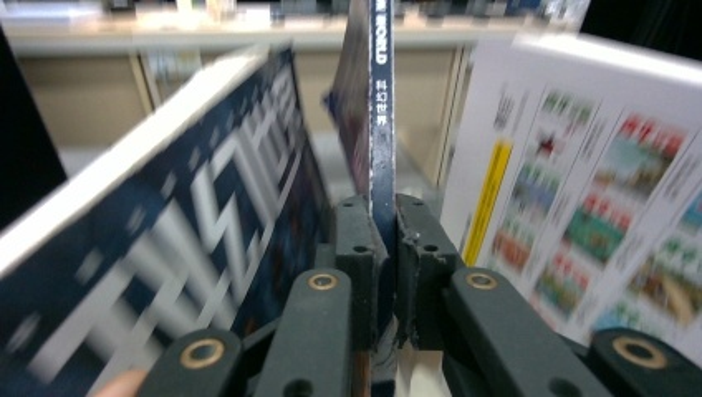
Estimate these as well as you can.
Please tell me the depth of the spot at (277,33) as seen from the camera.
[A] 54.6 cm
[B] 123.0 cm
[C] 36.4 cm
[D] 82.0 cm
B
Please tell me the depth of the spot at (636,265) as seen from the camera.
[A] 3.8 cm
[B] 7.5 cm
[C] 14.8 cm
C
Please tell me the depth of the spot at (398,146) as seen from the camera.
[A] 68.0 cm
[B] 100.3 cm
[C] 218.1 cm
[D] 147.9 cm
C
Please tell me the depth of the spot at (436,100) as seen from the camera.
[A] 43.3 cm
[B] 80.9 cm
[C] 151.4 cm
C
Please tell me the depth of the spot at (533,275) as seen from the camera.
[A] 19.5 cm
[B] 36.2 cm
A
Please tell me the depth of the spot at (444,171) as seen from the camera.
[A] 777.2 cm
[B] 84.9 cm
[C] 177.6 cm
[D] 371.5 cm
C
